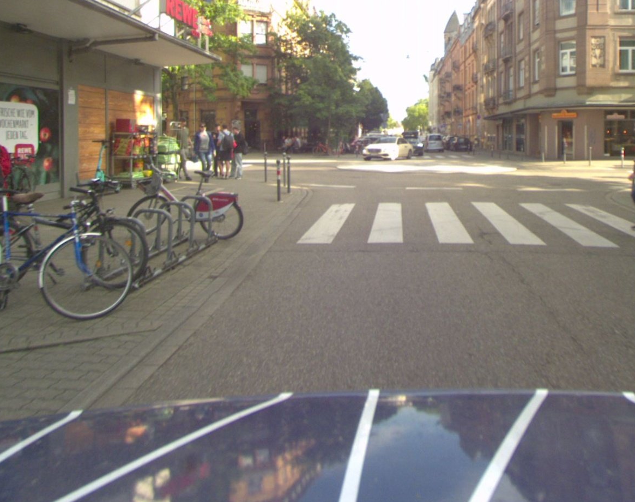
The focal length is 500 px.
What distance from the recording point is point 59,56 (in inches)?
412

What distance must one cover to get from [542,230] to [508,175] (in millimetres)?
10136

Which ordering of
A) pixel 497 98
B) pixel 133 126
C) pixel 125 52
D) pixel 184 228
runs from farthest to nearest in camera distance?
pixel 497 98, pixel 133 126, pixel 125 52, pixel 184 228

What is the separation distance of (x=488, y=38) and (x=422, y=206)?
4156 centimetres

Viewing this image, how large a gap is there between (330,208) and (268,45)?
105 feet

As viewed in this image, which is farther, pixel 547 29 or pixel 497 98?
pixel 497 98

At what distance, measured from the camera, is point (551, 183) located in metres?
14.6

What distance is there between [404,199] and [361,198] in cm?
116

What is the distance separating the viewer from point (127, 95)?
43.3ft

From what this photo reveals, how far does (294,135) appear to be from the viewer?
47.5 metres

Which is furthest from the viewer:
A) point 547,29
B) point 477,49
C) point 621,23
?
point 477,49

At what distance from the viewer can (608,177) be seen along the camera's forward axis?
16.4m

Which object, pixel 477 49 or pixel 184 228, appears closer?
pixel 184 228

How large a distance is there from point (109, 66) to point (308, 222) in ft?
22.6

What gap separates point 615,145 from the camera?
1034 inches

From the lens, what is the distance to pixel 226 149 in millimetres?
15821

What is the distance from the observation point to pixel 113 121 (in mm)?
12752

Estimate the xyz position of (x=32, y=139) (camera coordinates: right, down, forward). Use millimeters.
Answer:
(-5472, -2225, 10169)

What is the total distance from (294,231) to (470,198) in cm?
499

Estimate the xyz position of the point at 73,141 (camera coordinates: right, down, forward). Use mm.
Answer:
(-5193, -2405, 11204)

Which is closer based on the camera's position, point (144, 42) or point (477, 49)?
point (144, 42)

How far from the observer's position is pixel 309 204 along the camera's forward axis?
38.5 ft

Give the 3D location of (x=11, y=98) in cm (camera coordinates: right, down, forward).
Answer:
(-562, -285, 955)
